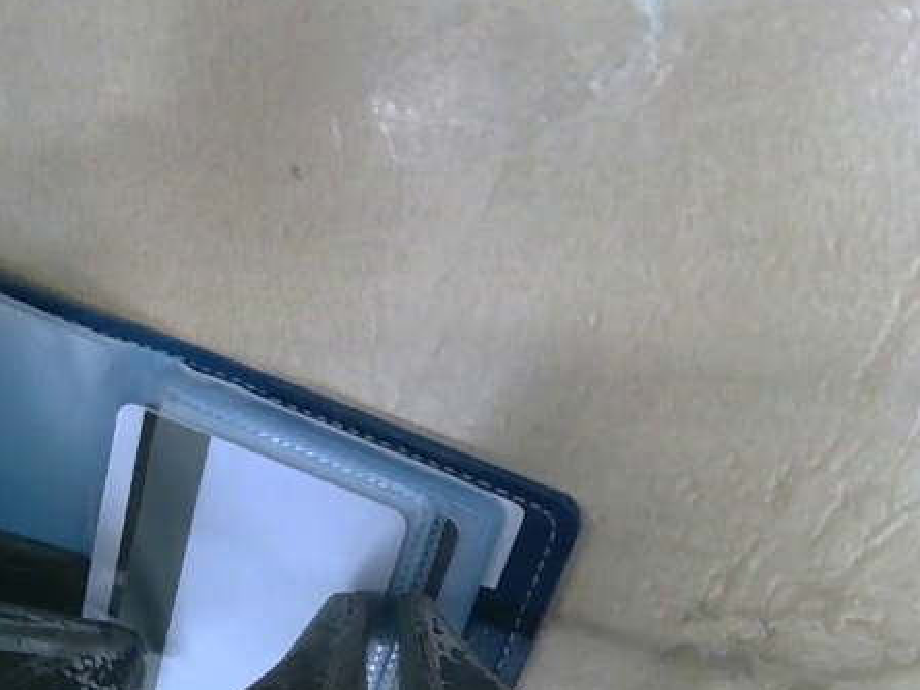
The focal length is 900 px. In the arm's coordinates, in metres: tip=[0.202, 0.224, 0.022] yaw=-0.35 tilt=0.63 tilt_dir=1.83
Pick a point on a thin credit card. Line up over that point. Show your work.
Thin credit card: pixel (234, 536)
Spot straight below the gripper: (416, 587)
Offset right in the picture ~ -0.029 m
Offset up in the picture ~ 0.011 m
Picture right, in the arm's axes = (cos(yaw), sin(yaw)) = (cos(-0.35), sin(-0.35)) = (0.939, -0.343)
Picture up, in the arm's axes = (-sin(yaw), cos(yaw)) = (0.343, 0.939)
Move = offset right * picture right + offset up * picture up = -0.029 * (0.939, -0.343) + 0.011 * (0.343, 0.939) = (-0.023, 0.020) m
New position = tip + move = (0.202, 0.224) + (-0.023, 0.020) = (0.179, 0.244) m
Length of the move = sqrt((-0.023)**2 + 0.020**2) = 0.030 m
Lined up before moving (within 0.02 m)? 0.030 >= 0.02, so no
